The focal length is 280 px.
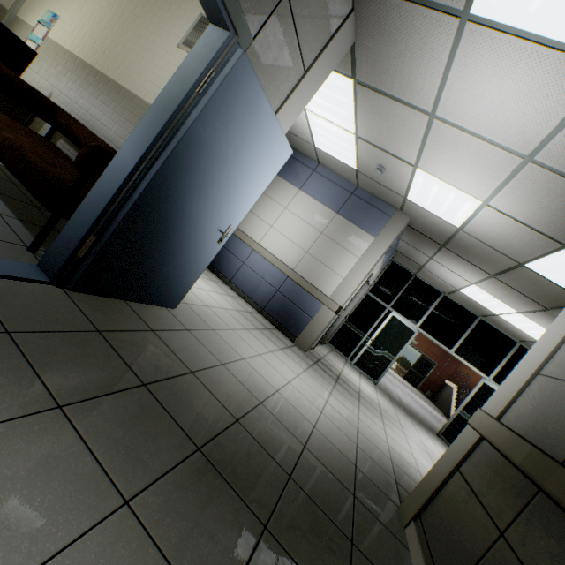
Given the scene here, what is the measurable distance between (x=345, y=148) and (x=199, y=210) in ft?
11.1

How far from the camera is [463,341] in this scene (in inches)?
305

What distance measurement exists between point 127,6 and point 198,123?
122 inches

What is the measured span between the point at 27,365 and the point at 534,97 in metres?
3.71

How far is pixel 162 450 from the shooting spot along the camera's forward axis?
1384mm

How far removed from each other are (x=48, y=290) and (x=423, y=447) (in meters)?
6.18

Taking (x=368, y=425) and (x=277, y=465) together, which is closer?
(x=277, y=465)

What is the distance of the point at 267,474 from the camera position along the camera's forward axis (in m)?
1.74

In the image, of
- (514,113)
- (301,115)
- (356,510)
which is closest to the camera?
(356,510)

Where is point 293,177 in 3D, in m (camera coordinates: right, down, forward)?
(0.24, -2.31, 6.18)

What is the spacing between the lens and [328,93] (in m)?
3.79

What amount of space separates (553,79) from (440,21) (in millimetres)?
921

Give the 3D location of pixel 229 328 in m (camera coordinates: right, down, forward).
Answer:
(-0.70, 0.61, 3.69)

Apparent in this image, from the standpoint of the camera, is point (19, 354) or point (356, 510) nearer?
point (19, 354)

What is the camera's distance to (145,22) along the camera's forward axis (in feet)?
11.0

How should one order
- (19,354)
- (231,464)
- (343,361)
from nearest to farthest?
(19,354) < (231,464) < (343,361)

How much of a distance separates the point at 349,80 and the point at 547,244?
3150 millimetres

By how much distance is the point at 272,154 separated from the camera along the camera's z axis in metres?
2.65

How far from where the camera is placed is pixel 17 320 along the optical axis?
58.2 inches

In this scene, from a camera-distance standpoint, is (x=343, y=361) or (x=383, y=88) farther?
(x=343, y=361)

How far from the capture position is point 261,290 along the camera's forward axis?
5973mm

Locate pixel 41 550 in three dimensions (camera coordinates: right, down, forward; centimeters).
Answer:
(-69, 77, 82)

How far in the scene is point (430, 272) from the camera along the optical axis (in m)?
7.38
